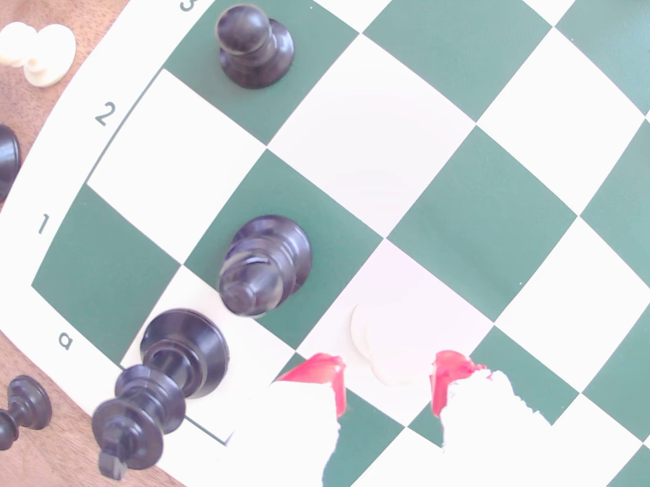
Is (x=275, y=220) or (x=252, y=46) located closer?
(x=252, y=46)

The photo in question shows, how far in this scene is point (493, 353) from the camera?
141 millimetres

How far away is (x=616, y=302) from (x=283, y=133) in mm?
101

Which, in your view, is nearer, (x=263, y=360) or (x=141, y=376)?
(x=141, y=376)

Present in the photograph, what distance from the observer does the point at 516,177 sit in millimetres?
134

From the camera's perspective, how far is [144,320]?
14.1cm

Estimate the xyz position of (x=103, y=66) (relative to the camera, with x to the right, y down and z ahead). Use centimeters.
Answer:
(-6.1, -4.8, 13.0)

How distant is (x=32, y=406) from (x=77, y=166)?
2.97 inches

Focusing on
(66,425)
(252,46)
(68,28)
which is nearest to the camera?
(252,46)

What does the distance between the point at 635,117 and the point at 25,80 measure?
17.6cm

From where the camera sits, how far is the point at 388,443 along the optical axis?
0.14m

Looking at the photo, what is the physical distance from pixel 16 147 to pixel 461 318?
135 millimetres

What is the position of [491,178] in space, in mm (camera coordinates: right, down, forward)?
(41, -16, 134)

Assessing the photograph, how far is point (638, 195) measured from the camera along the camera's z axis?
133mm

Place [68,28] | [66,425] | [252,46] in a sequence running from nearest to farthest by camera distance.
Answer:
1. [252,46]
2. [68,28]
3. [66,425]

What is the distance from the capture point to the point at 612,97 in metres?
0.13

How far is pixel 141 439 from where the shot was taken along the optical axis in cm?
9.1

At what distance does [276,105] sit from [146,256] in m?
0.05

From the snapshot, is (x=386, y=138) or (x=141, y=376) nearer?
(x=141, y=376)

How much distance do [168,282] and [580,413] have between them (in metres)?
0.12

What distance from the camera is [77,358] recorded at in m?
0.14

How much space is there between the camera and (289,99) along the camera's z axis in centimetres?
13.2

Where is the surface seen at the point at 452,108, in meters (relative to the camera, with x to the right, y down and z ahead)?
(0.031, -0.034, 0.132)
